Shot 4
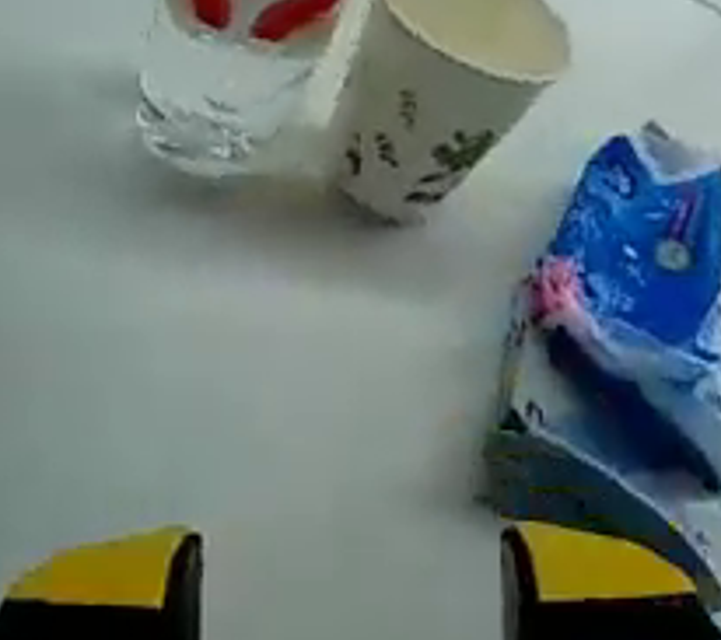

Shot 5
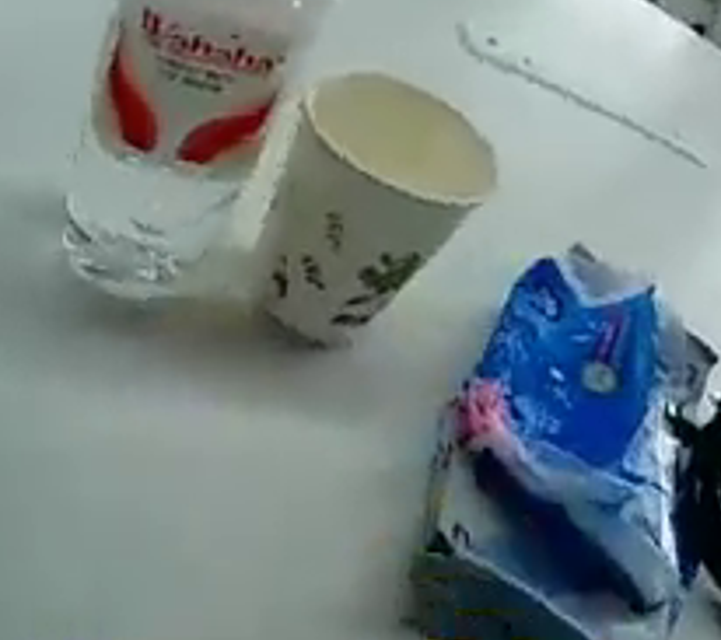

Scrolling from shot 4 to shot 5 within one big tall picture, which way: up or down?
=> up
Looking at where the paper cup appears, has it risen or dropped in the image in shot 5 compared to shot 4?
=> dropped
